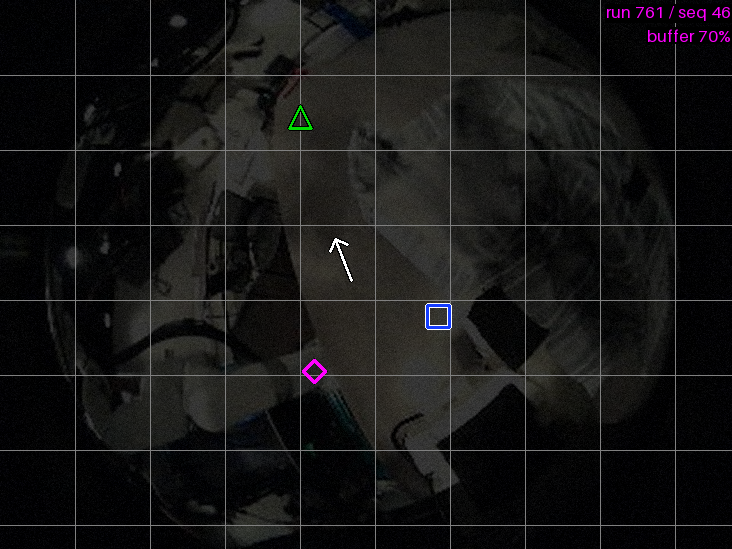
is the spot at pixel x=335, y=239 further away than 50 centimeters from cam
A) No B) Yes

A

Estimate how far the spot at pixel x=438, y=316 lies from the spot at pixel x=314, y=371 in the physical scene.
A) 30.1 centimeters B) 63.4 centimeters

A

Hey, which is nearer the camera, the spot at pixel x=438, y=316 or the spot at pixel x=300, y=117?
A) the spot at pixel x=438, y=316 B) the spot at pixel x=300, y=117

A

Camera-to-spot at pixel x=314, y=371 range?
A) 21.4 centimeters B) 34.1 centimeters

B

